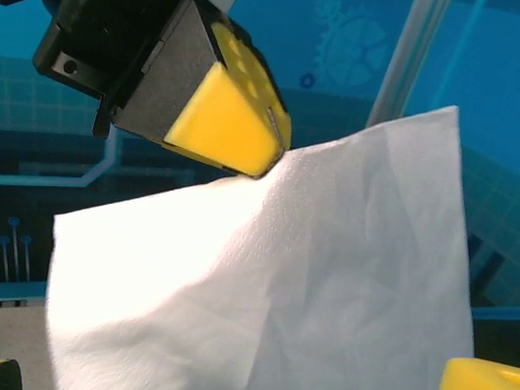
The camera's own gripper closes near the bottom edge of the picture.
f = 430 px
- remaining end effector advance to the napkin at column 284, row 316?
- 0.068 m
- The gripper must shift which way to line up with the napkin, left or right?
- right
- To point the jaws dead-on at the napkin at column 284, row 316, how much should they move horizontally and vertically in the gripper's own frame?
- right: 0.024 m; down: 0.037 m
